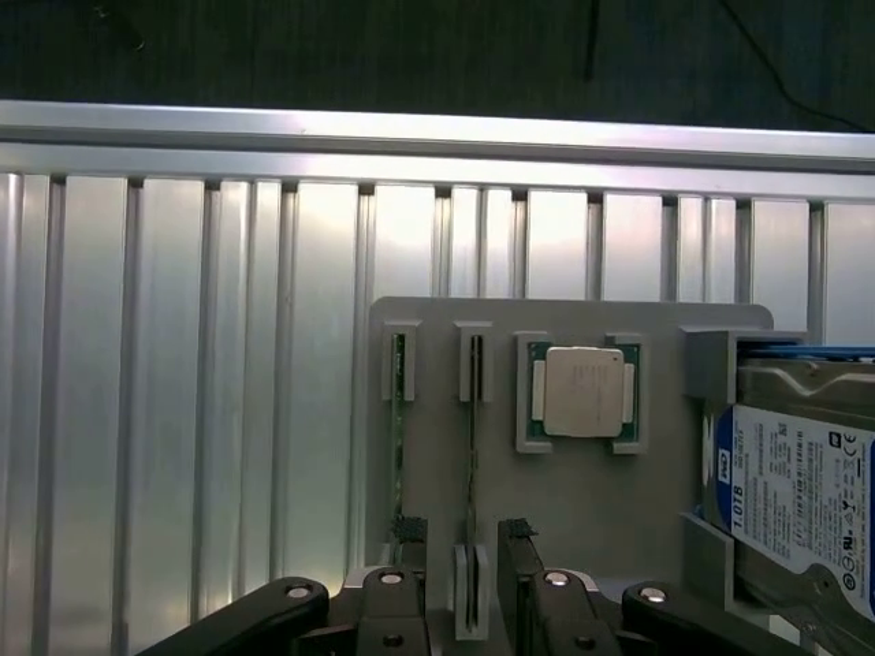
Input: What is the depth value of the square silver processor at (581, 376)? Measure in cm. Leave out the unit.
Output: 25.8
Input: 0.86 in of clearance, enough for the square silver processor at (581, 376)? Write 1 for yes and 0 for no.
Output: 0
